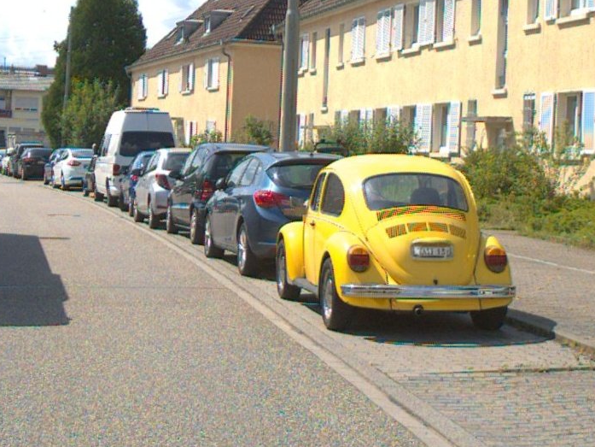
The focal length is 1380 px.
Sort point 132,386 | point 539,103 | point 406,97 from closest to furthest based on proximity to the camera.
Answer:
point 132,386, point 539,103, point 406,97

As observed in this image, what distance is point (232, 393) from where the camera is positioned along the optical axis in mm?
9057

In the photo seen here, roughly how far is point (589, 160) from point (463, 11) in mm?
9202

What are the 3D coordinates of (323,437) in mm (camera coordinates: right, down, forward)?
(140, 1117, 7716)

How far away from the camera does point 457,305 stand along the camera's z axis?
458 inches

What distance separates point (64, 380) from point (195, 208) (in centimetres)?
1345

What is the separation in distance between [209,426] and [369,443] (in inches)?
37.1

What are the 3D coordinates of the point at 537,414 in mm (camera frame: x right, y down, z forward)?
(1409, 1075, 8466)

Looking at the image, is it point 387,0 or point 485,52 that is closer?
point 485,52

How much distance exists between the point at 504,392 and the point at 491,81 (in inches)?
1048

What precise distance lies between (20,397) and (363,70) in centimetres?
3773

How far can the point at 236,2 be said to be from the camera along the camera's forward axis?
74.6 metres

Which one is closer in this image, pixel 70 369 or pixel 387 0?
pixel 70 369

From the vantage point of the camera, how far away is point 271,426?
792cm

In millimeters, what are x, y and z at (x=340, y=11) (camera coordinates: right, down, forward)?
(1483, -6976, 47877)

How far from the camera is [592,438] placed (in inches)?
308

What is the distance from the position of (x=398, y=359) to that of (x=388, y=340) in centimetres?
98

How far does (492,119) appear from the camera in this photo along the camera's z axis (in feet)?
111

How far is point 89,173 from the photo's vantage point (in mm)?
42708

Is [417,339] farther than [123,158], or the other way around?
[123,158]

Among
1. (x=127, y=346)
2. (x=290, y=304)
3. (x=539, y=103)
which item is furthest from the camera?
(x=539, y=103)

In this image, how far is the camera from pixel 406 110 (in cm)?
4181

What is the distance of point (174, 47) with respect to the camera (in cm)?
7749
